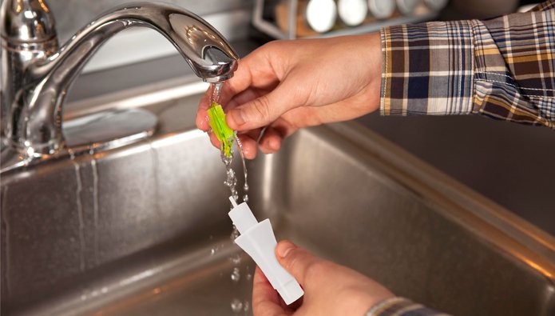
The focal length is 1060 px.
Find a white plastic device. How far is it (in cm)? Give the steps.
Position in the image: (263, 250)
Opposite edges: (230, 197), (295, 300)
Size in the image = sqrt((295 - 230)^2 + (300 - 197)^2) = 122 px
Physical size ≈ 9.0 cm
Depth = focal length * physical size / size in the image = 1060 * 9.0 / 122 = 78.2 cm
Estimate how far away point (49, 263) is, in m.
0.957
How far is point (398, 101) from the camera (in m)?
0.905
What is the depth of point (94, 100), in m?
1.029
